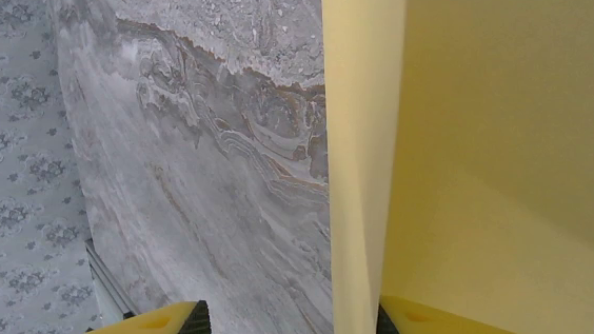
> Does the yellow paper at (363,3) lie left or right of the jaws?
Looks like right.
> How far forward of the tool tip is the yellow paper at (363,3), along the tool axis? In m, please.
Around 0.076 meters to go.
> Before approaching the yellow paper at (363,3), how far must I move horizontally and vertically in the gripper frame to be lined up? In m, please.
The gripper should go 0.026 meters to the right and 0.061 meters up.
